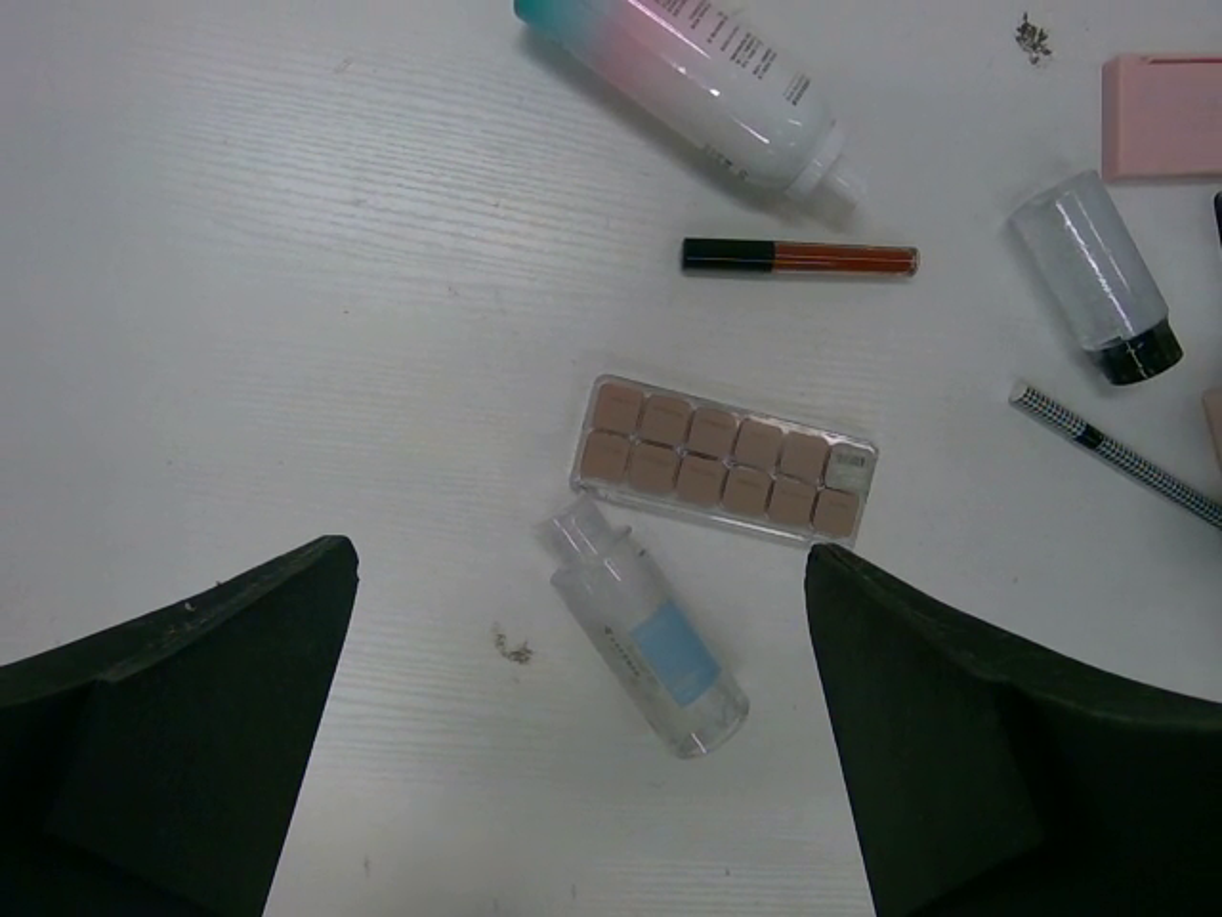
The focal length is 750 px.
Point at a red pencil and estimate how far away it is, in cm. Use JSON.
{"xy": [802, 255], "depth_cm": 31.6}
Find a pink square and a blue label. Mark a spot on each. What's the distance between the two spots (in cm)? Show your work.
Pink square: at (1161, 115), depth ≈ 33.2 cm
Blue label: at (646, 627), depth ≈ 29.2 cm
Offset across the image ≈ 32.2 cm
Depth offset = 33.2 − 29.2 = 4.0 cm
Straight-line distance = √(offset across the image² + depth offset²) = √(32.2² + 4.0²) = 32.4 cm
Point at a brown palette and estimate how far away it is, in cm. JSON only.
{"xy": [726, 459], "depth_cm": 32.0}
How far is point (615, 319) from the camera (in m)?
0.321
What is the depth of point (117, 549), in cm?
30.8
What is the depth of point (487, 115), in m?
0.309
